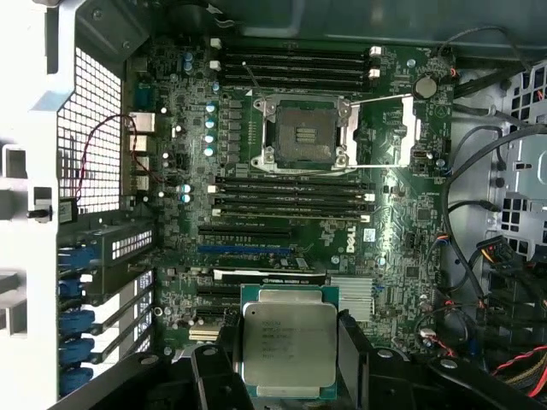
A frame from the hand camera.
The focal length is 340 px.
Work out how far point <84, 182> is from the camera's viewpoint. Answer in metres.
Roughly 0.234 metres.

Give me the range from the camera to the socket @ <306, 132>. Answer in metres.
Maybe 0.329 metres.

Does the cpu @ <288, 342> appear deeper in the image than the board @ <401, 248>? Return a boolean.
false

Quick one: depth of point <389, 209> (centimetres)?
It's 33.7 centimetres away.

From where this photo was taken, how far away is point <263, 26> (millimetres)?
Close to 314 millimetres.

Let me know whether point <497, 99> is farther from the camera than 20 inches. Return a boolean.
false

